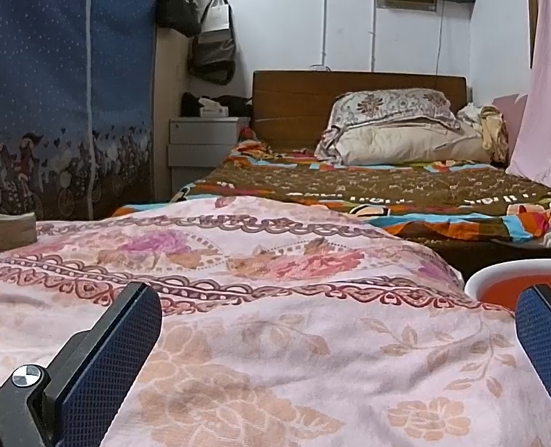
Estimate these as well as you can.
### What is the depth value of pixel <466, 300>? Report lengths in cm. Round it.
25 cm

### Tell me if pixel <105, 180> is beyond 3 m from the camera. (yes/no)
no

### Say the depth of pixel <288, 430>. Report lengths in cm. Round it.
16 cm

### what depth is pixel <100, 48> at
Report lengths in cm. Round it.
140 cm

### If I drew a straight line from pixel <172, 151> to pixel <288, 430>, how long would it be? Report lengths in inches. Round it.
94 in

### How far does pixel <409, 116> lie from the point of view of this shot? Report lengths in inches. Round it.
85 in

